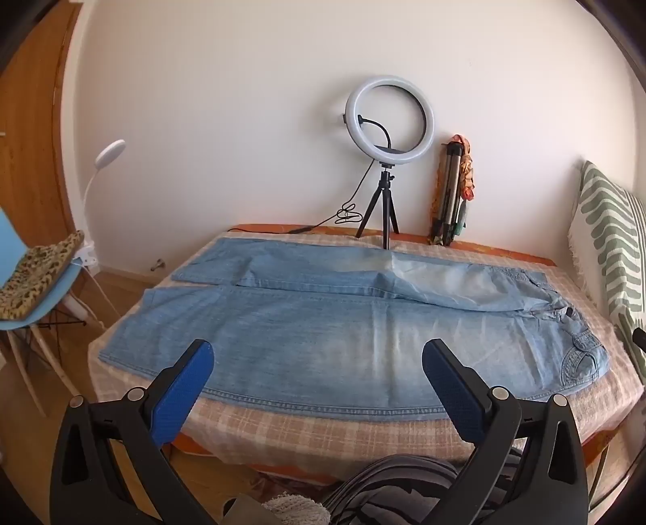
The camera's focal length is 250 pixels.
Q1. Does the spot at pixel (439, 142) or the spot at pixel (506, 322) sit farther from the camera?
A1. The spot at pixel (439, 142).

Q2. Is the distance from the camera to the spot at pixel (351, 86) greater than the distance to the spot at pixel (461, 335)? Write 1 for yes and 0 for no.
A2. 1

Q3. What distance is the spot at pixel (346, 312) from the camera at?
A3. 40.1cm.

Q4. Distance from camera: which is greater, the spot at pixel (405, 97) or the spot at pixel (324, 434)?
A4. The spot at pixel (405, 97).

